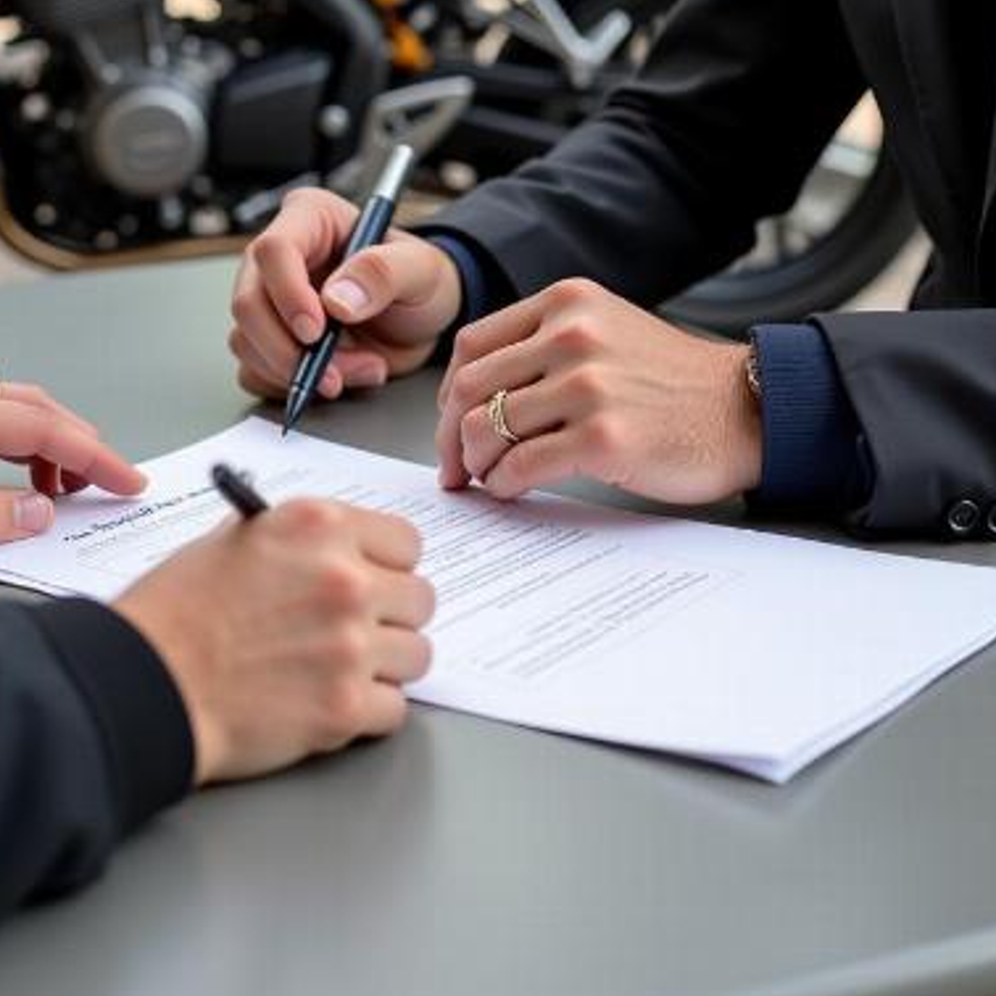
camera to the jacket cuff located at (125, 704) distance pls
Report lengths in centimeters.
~110.9cm
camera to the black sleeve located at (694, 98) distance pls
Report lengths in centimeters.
~165.9cm
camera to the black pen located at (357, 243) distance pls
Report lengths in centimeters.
~147.4cm
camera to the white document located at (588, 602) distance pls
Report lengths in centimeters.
~123.2cm
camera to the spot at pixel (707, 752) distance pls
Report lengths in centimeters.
~113.0cm
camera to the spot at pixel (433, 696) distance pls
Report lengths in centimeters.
~117.2cm
